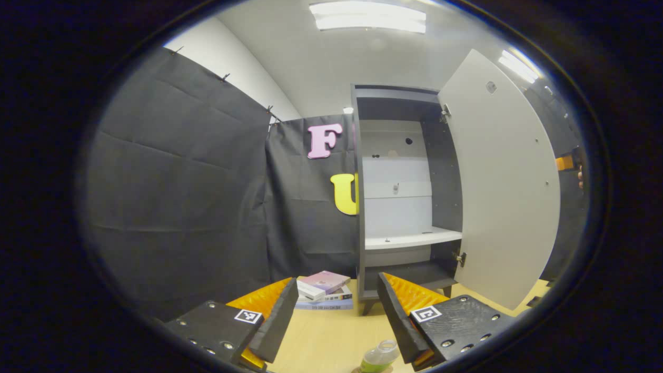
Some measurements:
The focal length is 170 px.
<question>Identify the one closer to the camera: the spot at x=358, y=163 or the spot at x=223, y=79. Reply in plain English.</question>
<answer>Between the spot at x=358, y=163 and the spot at x=223, y=79, the one more in the foreground is the spot at x=358, y=163.</answer>
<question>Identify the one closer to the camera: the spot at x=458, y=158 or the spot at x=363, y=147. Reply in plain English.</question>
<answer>Between the spot at x=458, y=158 and the spot at x=363, y=147, the one more in the foreground is the spot at x=458, y=158.</answer>
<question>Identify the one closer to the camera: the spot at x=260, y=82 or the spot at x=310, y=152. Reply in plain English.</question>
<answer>Between the spot at x=260, y=82 and the spot at x=310, y=152, the one more in the foreground is the spot at x=310, y=152.</answer>
